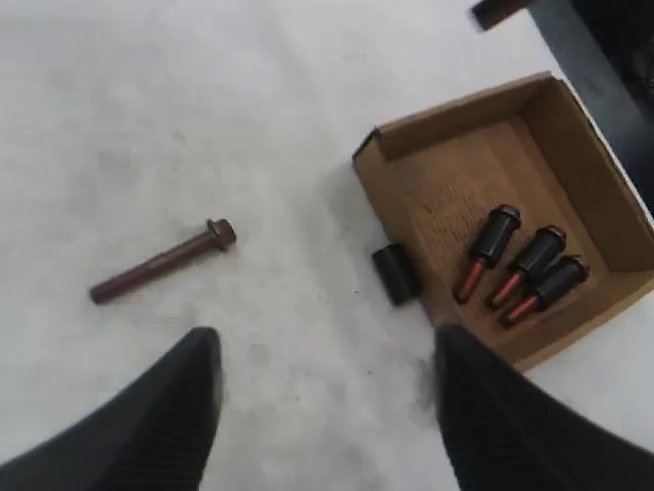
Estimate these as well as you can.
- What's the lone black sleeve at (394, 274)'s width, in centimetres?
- about 2.1cm
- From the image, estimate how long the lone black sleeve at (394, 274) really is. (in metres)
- about 0.034m
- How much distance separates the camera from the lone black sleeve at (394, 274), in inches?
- about 11.3in
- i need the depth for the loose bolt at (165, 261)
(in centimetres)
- about 25.2cm
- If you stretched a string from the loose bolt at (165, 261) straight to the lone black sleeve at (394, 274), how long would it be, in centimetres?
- about 12.5cm
